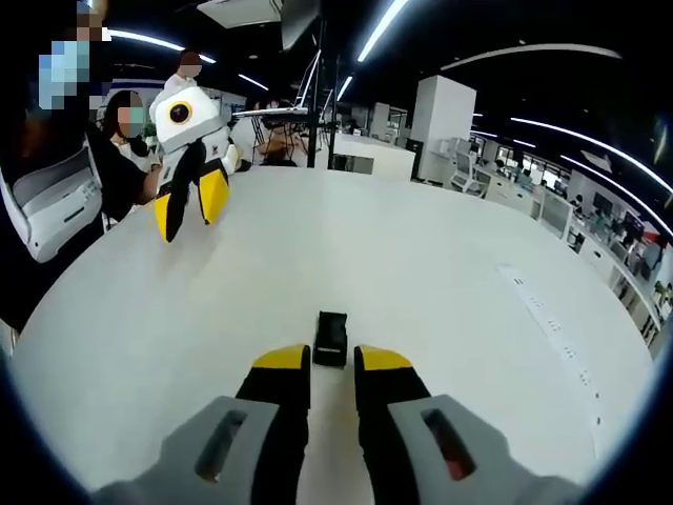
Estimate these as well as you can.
<question>Compare the depth of the white table located at column 442, row 274 and point column 369, row 324. Which is farther? Use a full sentence.</question>
<answer>Of the two, the white table located at column 442, row 274 and point column 369, row 324, the farther is the white table located at column 442, row 274.</answer>
<question>How far away from the viewer does point column 189, row 391 sit? Use a full sentence.</question>
<answer>The z-distance from the camera to point column 189, row 391 is 8.9 cm.</answer>
<question>Estimate how far from the lens point column 423, row 91 is. Use a full sentence.</question>
<answer>From where the picture was taken, point column 423, row 91 is about 373.4 cm away.</answer>
<question>is point column 382, row 150 behind point column 266, row 267 depth-wise
Answer yes or no.</question>
<answer>yes</answer>
<question>If I'm looking through this camera, how far away is point column 334, row 350? Use a full sentence.</question>
<answer>The photo places point column 334, row 350 at a depth of 12.6 cm.</answer>
<question>Work out how far the white table located at column 442, row 274 is from point column 369, row 324. Use a full sentence.</question>
<answer>The straight-line distance between the white table located at column 442, row 274 and point column 369, row 324 is 11.8 cm.</answer>
<question>What depth would a depth sensor at the camera report for point column 391, row 340? Use a full sentence.</question>
<answer>From the lens, point column 391, row 340 is about 14.7 cm away.</answer>
